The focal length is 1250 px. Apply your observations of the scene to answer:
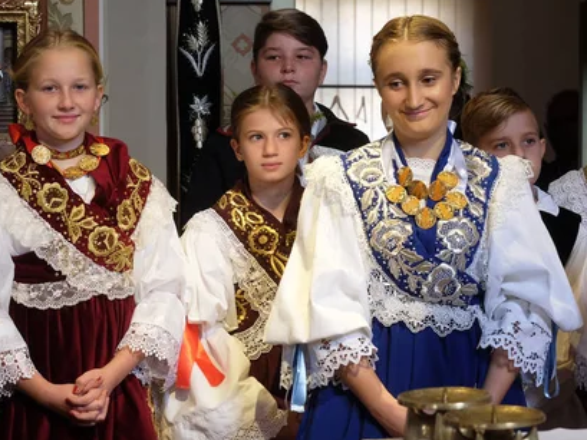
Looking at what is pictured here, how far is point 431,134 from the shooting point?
9.57 ft

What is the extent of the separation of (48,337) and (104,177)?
43cm

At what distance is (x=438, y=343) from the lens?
9.41 ft

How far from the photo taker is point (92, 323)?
310cm

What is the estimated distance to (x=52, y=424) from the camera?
3.07m

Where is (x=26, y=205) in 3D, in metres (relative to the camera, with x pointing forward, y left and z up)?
(3.12, 0.67, 0.04)

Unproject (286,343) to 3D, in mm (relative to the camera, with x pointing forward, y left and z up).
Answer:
(2821, 16, -279)

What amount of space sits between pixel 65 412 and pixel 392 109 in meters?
1.07

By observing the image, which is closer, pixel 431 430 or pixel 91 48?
pixel 431 430

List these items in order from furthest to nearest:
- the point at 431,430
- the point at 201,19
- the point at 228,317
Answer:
the point at 201,19, the point at 228,317, the point at 431,430

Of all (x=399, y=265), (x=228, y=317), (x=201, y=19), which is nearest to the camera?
(x=399, y=265)

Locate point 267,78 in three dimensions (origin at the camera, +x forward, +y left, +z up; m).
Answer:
(3.94, 0.08, 0.45)

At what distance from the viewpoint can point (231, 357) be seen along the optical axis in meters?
3.27

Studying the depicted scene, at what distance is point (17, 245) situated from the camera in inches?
122

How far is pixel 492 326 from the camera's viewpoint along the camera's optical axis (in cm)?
288

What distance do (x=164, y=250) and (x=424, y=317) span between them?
74 centimetres

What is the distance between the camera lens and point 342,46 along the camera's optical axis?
9090mm

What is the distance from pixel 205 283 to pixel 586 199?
1161 millimetres

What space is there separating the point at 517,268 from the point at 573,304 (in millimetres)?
201

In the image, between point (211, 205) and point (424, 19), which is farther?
point (211, 205)

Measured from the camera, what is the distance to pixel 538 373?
9.49 ft

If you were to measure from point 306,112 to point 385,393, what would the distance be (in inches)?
39.0

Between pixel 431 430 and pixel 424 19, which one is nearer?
pixel 431 430
